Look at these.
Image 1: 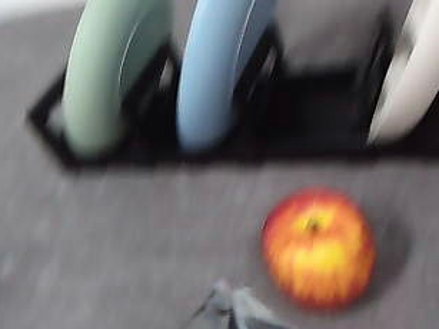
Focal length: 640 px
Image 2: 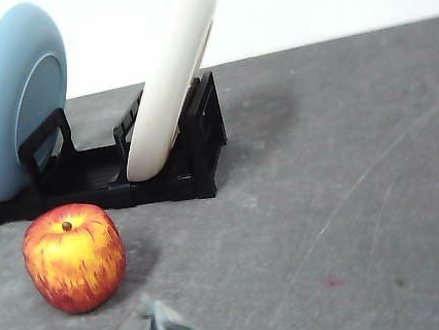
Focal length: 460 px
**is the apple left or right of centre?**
left

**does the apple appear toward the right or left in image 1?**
right

